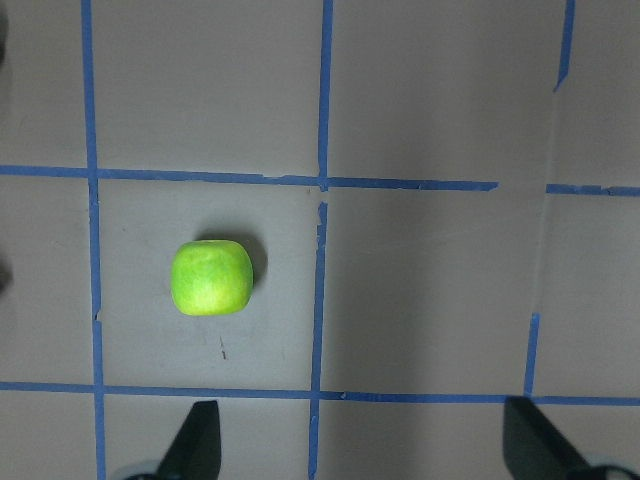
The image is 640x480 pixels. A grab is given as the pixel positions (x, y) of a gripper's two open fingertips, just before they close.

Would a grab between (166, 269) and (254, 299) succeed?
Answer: Yes

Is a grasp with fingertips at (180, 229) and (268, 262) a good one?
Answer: No

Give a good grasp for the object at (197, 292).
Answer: [[165, 276], [258, 274]]

